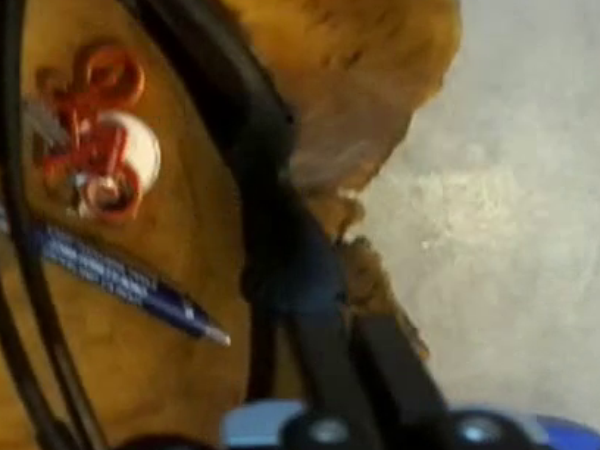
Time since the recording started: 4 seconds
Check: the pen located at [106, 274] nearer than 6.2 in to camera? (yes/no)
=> no
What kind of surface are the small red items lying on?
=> A brown, wood-like surface
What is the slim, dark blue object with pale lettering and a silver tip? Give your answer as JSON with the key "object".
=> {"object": "pen"}
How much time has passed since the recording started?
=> 4 seconds have passed since the recording started.
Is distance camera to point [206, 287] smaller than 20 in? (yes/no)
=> yes
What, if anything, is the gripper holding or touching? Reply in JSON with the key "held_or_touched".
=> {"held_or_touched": "a black object, possibly a strap or handle"}
